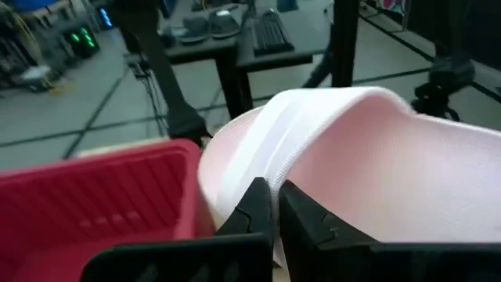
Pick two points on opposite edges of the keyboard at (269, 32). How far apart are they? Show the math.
Real size ≈ 15.1 cm
Edges: (252, 35), (285, 30)
Apparent size = √((285 - 252)² + (35 - 30)²) = 33 px
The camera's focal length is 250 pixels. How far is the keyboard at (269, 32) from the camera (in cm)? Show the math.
Depth = focal length · real size / apparent size = 250 · 15.1 / 33 = 114.4 cm
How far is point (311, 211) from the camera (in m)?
0.074
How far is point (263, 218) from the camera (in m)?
0.069
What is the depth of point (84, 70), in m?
3.951
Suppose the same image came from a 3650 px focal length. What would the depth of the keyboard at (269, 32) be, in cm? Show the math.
Depth = focal length · real size / apparent size = 3650 · 15.1 / 33 = 1670.2 cm
